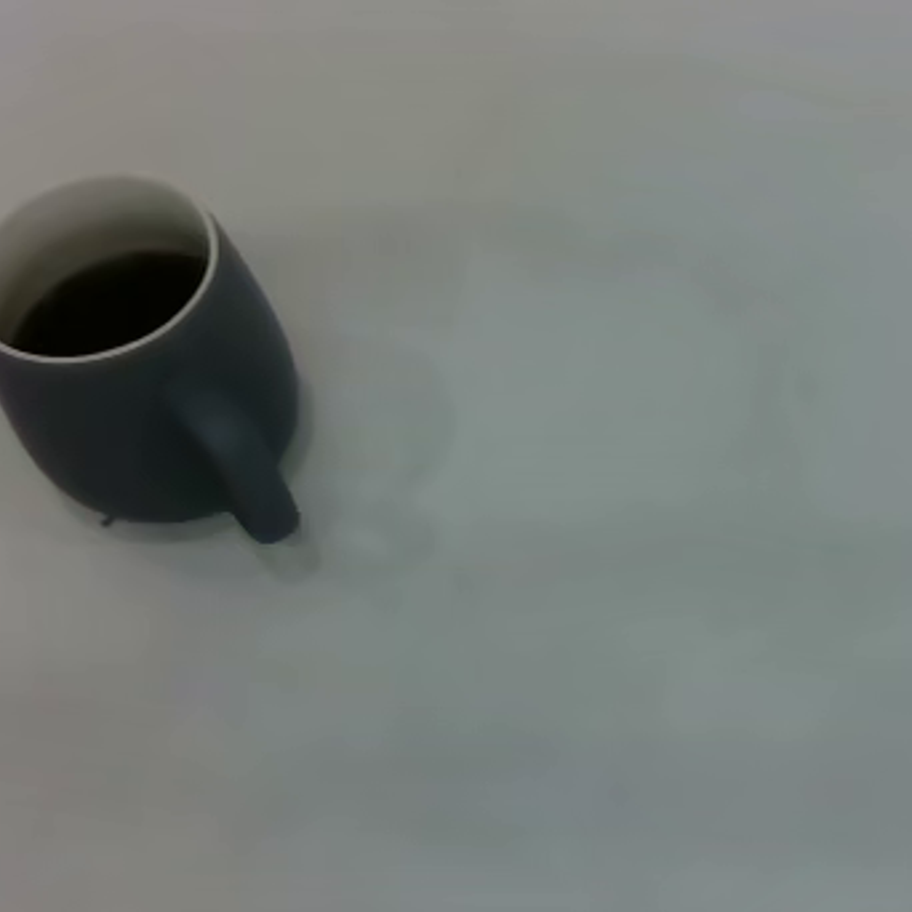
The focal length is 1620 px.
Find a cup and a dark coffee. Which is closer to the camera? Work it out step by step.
Cup: at (134, 353), depth ≈ 49.4 cm
Dark coffee: at (116, 300), depth ≈ 54.8 cm
Compare the depths: 49.4 < 54.8
Answer: cup
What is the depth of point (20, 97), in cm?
67.3
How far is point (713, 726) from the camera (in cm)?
53.0
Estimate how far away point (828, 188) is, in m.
0.646
